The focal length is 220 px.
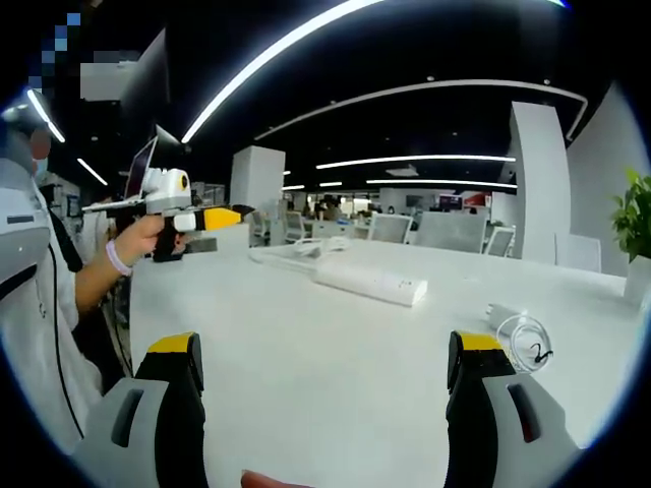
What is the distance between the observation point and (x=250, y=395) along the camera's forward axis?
127 mm

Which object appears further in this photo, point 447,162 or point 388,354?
point 447,162

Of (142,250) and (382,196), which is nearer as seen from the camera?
(142,250)

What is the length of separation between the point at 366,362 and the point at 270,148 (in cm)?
572.0

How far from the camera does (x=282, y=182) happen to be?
5241 mm

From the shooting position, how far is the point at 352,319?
269 mm

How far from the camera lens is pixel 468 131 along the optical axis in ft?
9.404

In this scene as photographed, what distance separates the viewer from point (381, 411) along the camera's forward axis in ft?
0.384

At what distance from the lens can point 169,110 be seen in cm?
257.4

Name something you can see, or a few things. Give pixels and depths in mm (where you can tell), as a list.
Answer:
- coiled cable (525,341)
- charger (500,316): 190 mm
- desk (305,376): 158 mm
- power strip (370,285): 350 mm

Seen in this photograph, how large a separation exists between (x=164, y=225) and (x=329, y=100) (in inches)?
136.23

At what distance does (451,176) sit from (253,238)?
5024mm

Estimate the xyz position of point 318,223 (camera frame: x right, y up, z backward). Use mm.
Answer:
(-97, 321, -3444)

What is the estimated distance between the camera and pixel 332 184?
532.6 centimetres

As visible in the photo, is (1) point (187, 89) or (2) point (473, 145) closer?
(1) point (187, 89)

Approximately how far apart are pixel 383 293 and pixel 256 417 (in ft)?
0.881

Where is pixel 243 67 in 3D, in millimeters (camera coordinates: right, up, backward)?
(-939, 2030, -1728)

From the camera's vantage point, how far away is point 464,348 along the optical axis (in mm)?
74
